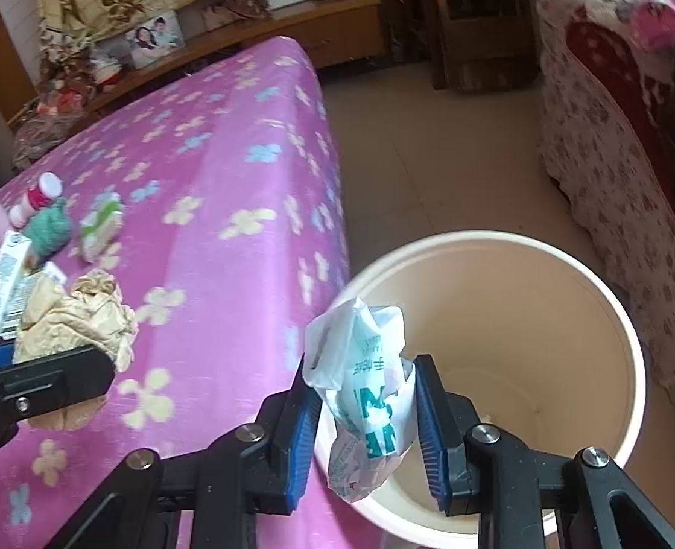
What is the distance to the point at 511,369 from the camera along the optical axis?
0.428 metres

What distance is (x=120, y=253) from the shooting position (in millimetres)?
306

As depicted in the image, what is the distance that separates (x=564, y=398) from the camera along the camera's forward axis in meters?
0.346

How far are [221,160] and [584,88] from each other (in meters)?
0.623

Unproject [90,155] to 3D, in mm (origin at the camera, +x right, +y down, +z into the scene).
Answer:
(-466, -215, 556)

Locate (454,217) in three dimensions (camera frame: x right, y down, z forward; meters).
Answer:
(0.279, -0.136, 0.850)

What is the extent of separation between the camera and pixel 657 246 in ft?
1.313

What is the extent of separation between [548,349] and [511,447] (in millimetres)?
336

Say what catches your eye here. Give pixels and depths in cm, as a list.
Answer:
- bucket (629, 340): 21.7 cm
- paper ball (77, 322): 11.0 cm

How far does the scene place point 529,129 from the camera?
39.27 inches

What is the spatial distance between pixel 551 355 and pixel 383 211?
25.08 inches

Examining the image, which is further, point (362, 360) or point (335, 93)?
point (335, 93)

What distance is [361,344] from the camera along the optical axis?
9.5 cm

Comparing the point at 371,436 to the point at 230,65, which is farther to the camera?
the point at 230,65

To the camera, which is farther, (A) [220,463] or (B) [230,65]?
(B) [230,65]

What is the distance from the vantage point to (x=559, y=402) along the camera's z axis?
35.9 cm

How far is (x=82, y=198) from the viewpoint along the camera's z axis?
1.415 ft

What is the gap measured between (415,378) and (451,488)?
0.127ft
